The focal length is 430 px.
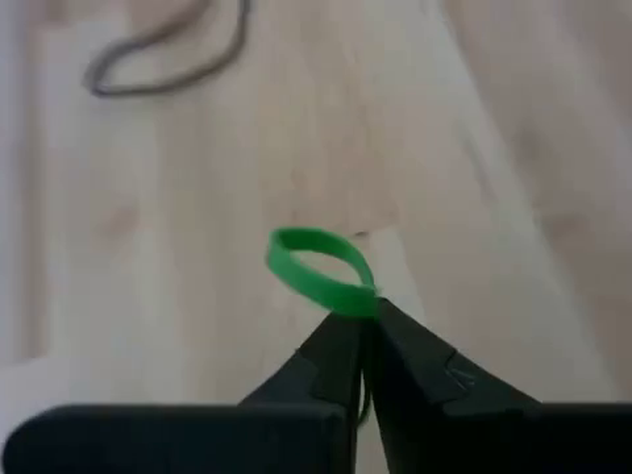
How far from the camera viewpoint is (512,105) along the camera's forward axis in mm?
156

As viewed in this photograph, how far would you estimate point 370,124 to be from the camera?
161 millimetres

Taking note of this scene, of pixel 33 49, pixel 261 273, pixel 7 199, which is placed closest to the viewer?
pixel 261 273

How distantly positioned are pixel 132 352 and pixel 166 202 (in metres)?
0.055

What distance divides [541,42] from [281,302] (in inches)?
5.54

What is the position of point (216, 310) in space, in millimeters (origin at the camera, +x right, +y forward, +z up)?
(-34, 145, -25)

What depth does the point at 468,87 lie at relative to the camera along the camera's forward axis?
0.528 feet

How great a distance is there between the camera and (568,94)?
6.09 inches

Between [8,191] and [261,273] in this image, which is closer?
[261,273]

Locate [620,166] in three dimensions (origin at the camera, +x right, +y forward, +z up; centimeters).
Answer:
(10.5, 14.3, 2.4)

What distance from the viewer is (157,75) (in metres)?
0.182

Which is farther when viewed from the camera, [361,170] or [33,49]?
[33,49]

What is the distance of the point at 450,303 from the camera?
0.446 ft

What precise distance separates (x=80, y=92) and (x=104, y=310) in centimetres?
9.8

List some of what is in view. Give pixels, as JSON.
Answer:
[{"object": "green band", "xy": [319, 269]}]

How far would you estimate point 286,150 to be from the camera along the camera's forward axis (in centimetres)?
16.2

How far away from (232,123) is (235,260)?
0.057 meters

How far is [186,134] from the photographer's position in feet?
0.559
